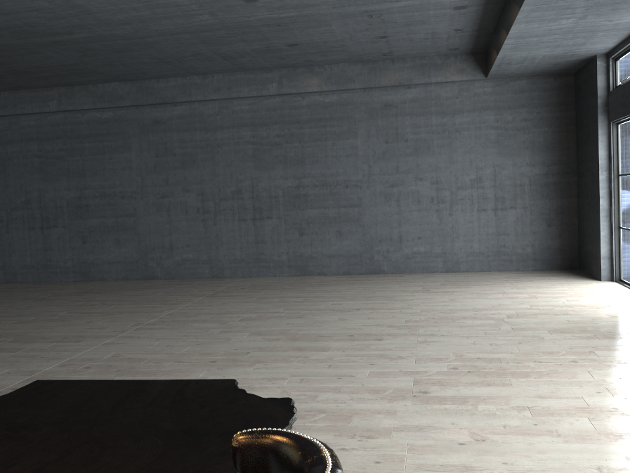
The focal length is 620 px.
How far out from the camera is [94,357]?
273 inches

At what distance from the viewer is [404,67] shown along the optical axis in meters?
12.4

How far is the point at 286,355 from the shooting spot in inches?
261

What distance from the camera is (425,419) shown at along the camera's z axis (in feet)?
14.9

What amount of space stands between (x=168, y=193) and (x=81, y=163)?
84.2 inches

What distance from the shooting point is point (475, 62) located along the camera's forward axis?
477 inches

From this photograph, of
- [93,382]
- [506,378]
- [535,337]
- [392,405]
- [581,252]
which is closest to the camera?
[93,382]

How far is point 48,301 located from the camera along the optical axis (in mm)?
11391

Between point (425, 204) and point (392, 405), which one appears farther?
point (425, 204)

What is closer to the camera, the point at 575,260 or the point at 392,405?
the point at 392,405

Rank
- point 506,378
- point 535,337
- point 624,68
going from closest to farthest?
point 506,378
point 535,337
point 624,68

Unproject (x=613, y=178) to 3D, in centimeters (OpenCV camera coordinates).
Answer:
(498, -96, 1032)

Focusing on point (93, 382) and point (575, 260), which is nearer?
point (93, 382)

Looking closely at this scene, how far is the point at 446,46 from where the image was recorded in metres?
11.5

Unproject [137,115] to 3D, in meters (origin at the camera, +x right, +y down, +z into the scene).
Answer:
(-3.88, -2.64, 13.65)

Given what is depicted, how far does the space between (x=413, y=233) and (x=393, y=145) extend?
185 cm

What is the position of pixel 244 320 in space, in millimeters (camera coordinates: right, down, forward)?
(-980, 1165, 8633)

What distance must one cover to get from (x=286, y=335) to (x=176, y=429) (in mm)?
5558

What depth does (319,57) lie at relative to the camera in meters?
12.0

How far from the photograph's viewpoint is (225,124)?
13301 mm

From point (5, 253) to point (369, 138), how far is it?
879 centimetres

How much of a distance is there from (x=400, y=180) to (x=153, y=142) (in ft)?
17.8

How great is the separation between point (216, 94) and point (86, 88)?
2.97 metres
